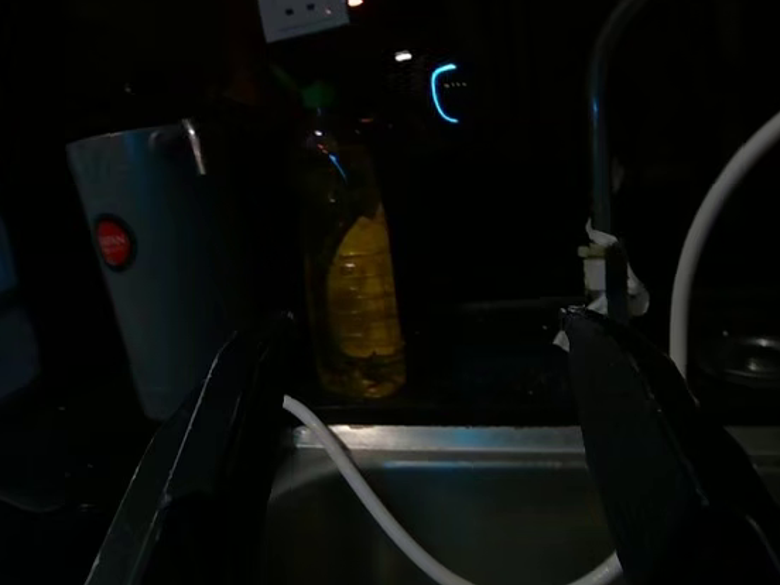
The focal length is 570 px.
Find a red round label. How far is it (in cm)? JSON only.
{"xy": [116, 243], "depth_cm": 44.7}
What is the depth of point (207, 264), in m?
0.46
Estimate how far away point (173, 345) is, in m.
0.46
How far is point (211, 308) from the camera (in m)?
0.47
